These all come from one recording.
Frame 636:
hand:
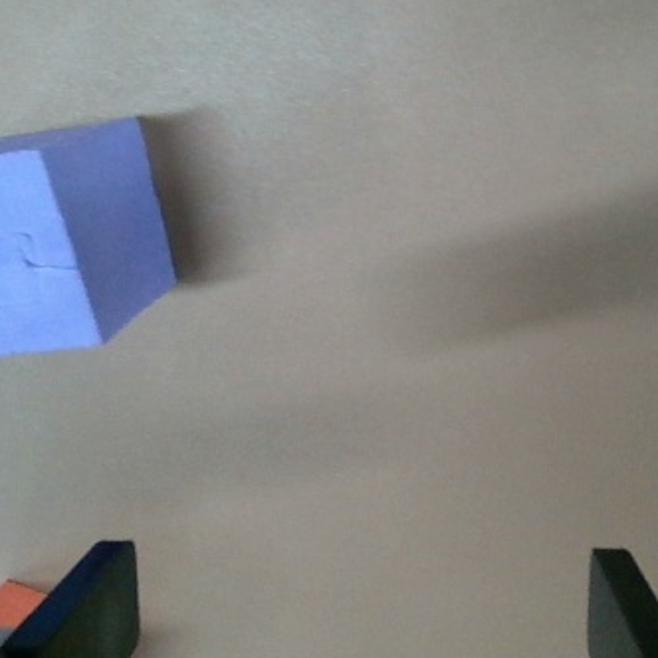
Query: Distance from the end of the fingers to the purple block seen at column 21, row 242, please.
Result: about 5.7 inches
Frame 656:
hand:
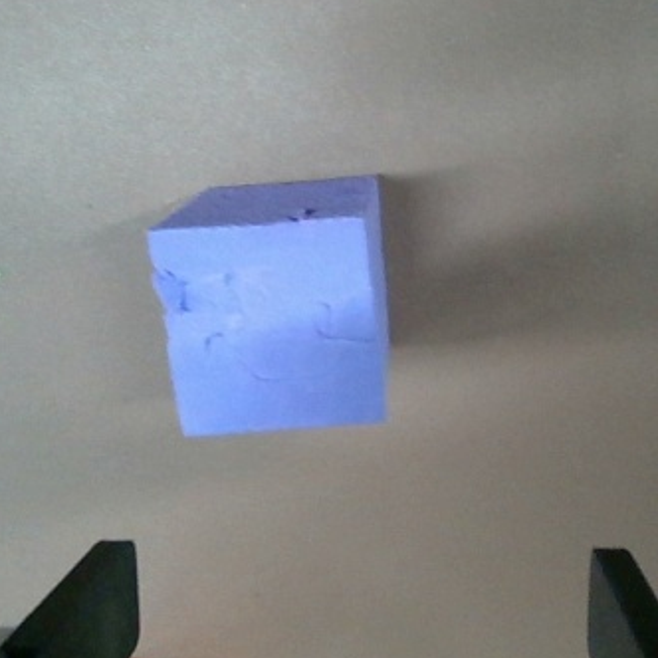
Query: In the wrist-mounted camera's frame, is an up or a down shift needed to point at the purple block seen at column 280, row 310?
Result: up
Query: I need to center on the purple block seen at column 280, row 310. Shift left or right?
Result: left
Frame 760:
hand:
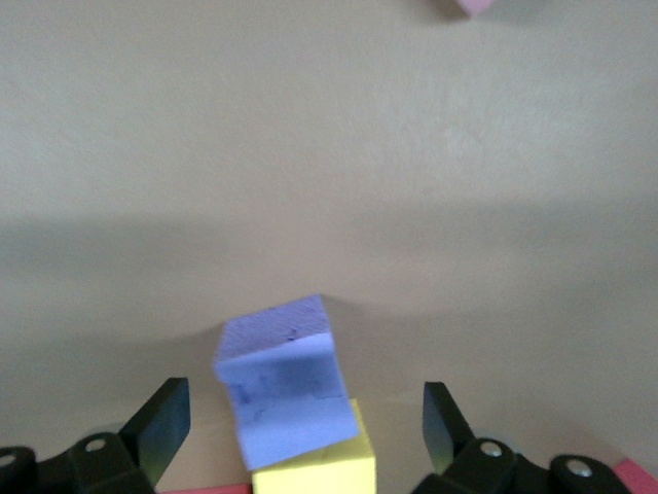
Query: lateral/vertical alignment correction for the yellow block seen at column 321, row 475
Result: 0.2 inches right / 1.9 inches down
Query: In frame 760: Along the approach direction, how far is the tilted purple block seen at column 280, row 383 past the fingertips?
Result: about 0.4 inches
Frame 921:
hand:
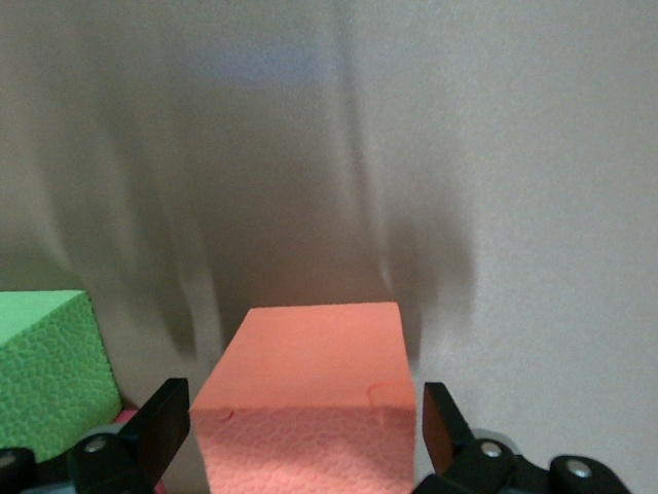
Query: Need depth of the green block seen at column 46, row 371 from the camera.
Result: about 5.5 inches
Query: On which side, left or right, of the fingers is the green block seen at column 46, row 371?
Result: left
